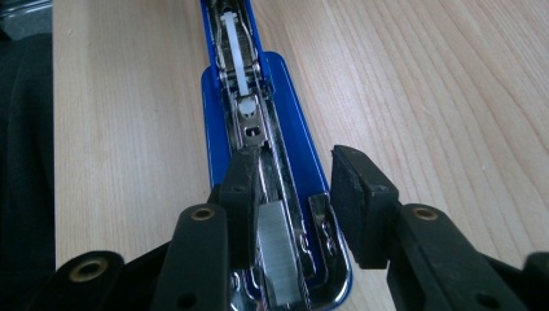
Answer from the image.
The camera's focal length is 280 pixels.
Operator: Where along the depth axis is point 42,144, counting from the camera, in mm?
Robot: 204 mm.
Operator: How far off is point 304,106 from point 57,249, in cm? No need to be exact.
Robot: 15 cm.
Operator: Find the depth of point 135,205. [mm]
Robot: 150 mm.
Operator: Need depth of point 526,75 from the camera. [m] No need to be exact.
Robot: 0.15 m.
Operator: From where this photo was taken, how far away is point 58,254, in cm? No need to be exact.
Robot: 15 cm.
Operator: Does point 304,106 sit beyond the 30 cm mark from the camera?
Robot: No.
